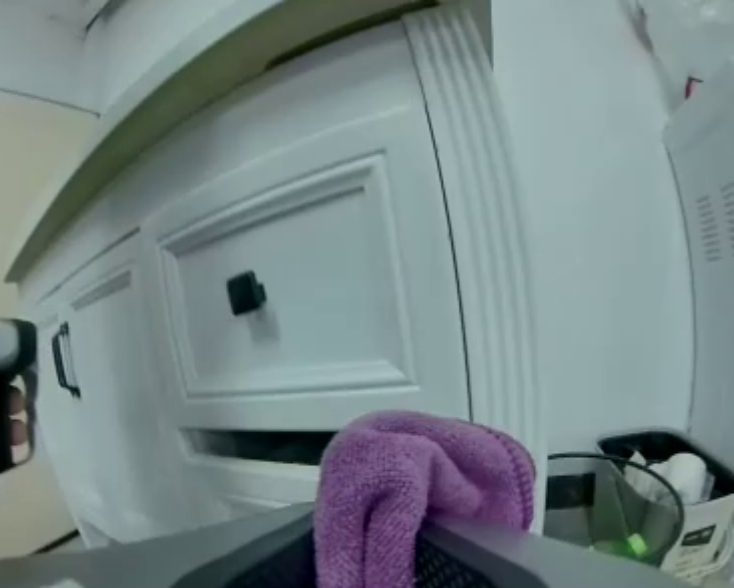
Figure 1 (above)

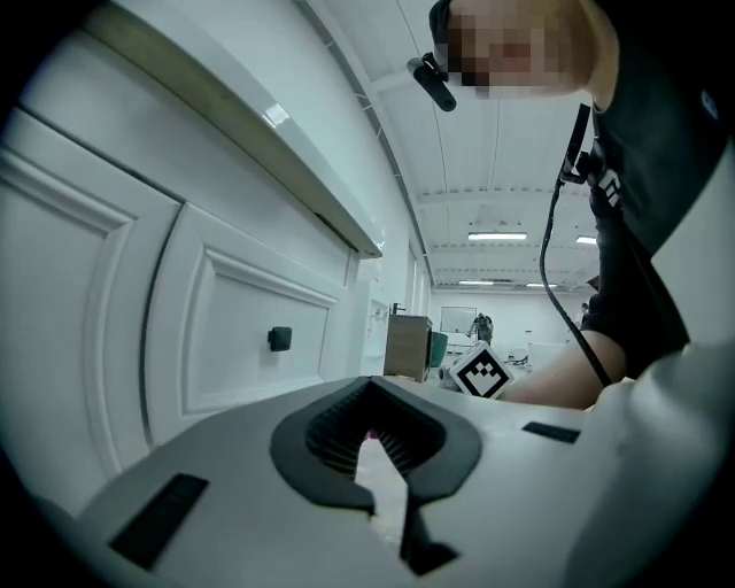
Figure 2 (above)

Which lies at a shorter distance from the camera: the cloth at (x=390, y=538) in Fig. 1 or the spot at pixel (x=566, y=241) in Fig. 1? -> That would be the cloth at (x=390, y=538) in Fig. 1.
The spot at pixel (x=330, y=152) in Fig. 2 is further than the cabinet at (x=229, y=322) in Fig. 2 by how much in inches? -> The gap is 31.9 in.
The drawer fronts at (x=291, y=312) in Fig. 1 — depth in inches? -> Its depth is about 9.0 in.
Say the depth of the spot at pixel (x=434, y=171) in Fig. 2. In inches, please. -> It's 88.9 in away.
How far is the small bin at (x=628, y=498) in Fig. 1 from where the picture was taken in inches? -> Estimated at 11.8 in.
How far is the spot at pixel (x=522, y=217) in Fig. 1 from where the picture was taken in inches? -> Around 7.1 in.
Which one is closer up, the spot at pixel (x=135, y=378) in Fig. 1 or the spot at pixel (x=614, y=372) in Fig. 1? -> the spot at pixel (x=135, y=378) in Fig. 1
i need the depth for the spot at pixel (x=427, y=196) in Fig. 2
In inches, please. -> Looks like 108.0 in.
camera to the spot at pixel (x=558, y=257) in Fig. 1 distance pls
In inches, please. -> 22.0 in or so.
